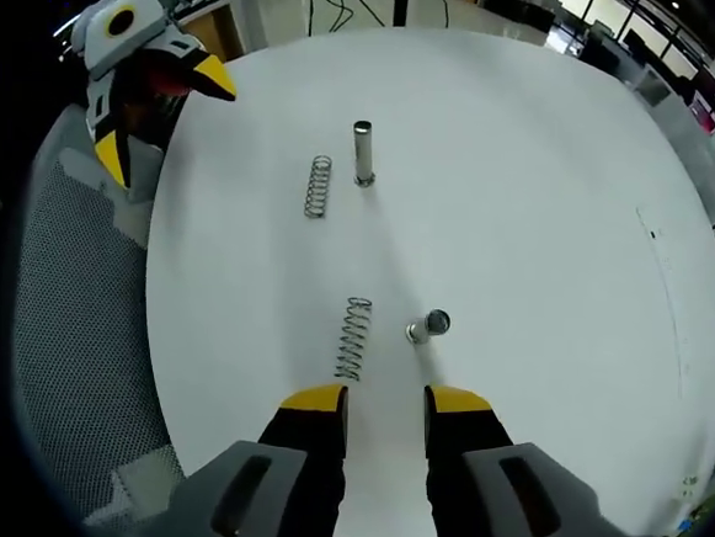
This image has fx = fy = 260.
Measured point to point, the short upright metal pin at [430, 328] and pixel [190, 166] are 11 inches apart.
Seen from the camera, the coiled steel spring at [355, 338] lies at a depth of 7 inches.
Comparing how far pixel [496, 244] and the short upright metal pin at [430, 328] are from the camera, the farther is pixel [496, 244].
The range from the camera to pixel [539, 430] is 5 inches.
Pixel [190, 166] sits 9 inches from the camera.
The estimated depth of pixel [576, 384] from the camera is 5 inches.
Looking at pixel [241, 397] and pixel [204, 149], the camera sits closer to pixel [241, 397].
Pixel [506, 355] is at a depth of 6 inches.
